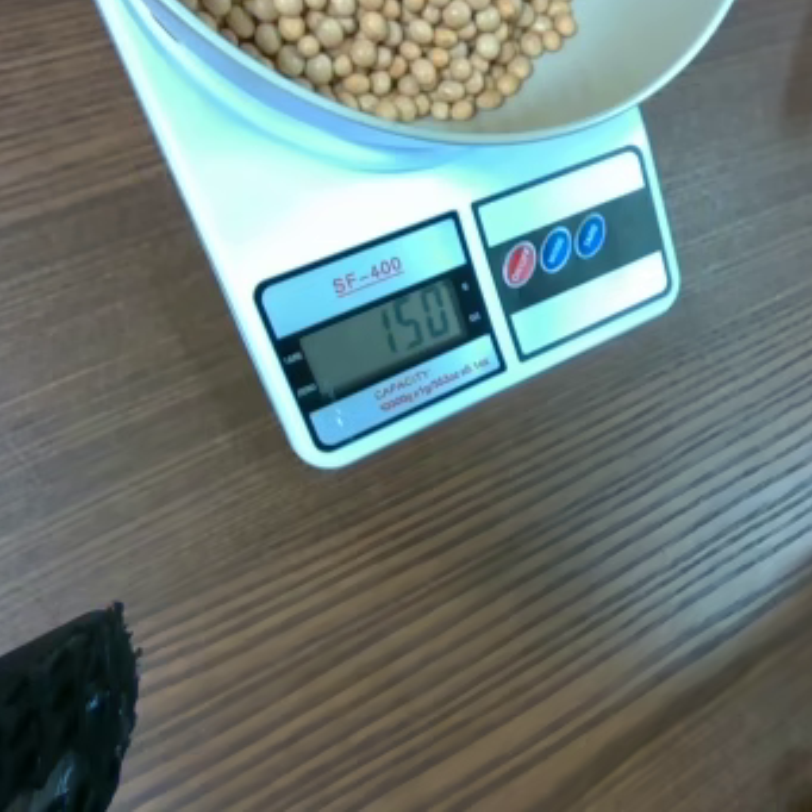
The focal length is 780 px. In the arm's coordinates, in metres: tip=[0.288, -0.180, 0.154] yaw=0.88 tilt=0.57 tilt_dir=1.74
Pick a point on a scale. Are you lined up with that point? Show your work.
Scale: pixel (432, 267)
Spot straight below the gripper: (309, 473)
Offset right in the image ≈ 0.035 m
Offset up in the image ≈ 0.066 m
Image right, in the arm's axes = (cos(yaw), sin(yaw)) = (cos(0.88), sin(0.88)) = (0.637, 0.771)
Image up, in the arm's axes = (-sin(yaw), cos(yaw)) = (-0.771, 0.637)
Move = offset right × image right + offset up × image up = 0.035 × (0.637, 0.771) + 0.066 × (-0.771, 0.637) = (-0.029, 0.069) m
New position = tip + move = (0.288, -0.180) + (-0.029, 0.069) = (0.259, -0.111) m
Length of the move = √((-0.029)² + 0.069²) = 0.075 m
Lined up (within 0.02 m)? 0.075 ≥ 0.02, so no
